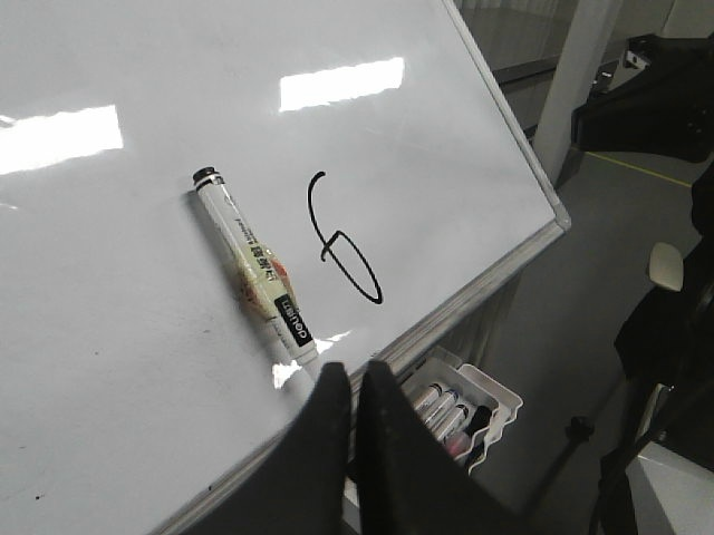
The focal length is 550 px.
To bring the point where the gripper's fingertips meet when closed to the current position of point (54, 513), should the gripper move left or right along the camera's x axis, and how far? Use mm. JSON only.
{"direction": "left", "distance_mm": 116}

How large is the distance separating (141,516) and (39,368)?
0.07m

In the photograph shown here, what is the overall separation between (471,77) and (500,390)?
376 mm

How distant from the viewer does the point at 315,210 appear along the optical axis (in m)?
0.36

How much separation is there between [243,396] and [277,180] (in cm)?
13.4

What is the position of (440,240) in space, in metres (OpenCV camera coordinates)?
(0.065, -0.004, 0.435)

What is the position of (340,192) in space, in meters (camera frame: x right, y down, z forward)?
(-0.012, -0.037, 0.378)

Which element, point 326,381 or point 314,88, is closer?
point 326,381

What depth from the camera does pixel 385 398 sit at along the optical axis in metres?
0.09

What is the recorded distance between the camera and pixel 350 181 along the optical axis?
1.273 feet

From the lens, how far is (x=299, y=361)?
287mm

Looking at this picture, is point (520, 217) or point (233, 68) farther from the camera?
point (520, 217)

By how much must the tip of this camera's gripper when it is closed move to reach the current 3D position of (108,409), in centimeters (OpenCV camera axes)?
(-10.6, 3.8, 12.2)

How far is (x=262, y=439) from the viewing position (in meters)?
0.28

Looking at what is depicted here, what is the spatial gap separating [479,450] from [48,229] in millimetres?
462

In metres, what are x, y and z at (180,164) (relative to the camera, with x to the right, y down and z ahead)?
(-0.097, -0.044, 0.302)

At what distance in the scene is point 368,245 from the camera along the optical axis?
377mm

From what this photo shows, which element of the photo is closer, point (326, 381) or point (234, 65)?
point (326, 381)

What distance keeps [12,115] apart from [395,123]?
27.3cm

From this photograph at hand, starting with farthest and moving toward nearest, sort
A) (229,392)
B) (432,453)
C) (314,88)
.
(314,88)
(229,392)
(432,453)

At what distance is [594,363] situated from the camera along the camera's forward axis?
5.198 feet

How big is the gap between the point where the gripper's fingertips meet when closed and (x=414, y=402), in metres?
0.45

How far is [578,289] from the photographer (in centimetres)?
185.0

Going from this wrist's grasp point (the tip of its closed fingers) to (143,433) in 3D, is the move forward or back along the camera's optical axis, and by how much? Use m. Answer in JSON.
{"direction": "forward", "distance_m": 0.127}

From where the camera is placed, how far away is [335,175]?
380mm

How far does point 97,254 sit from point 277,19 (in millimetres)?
225

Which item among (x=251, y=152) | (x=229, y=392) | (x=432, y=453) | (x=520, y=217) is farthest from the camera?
(x=520, y=217)
